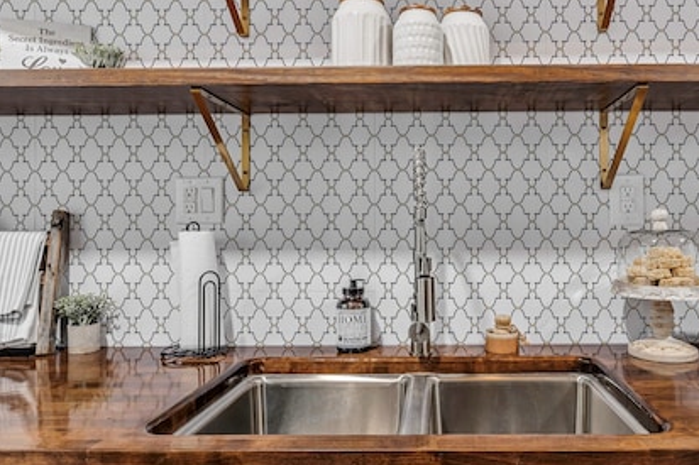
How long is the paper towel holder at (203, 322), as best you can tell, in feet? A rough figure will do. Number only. 1
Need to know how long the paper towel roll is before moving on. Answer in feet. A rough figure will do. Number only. 1
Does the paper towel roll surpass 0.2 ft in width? yes
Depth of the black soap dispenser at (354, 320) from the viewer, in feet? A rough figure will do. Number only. 6
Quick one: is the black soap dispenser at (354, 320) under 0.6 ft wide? yes
